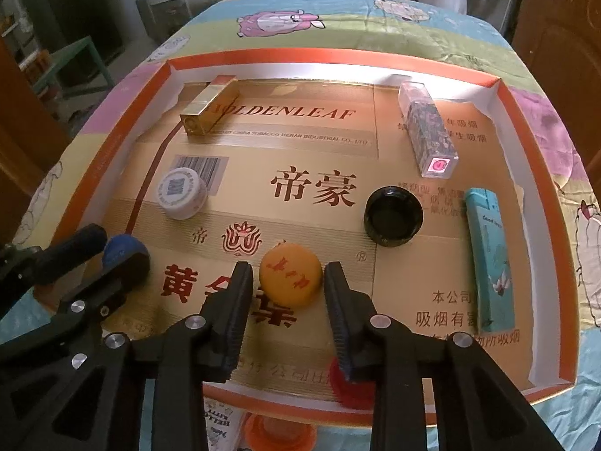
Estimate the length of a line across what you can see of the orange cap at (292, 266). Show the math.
Actual size ≈ 3.0 cm
Edges: (281, 306), (299, 244)
Size in pixels = √((299 − 281)² + (306 − 244)²) = 65 px
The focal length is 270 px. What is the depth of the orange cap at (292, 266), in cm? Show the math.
Depth = focal length × actual size / size in pixels = 270 × 3.0 / 65 = 12.5 cm
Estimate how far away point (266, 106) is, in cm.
20.3
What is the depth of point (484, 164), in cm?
15.3
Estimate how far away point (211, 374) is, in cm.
6.6
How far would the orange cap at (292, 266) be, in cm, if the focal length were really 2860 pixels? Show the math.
Depth = focal length × actual size / size in pixels = 2860 × 3.0 / 65 = 132.0 cm
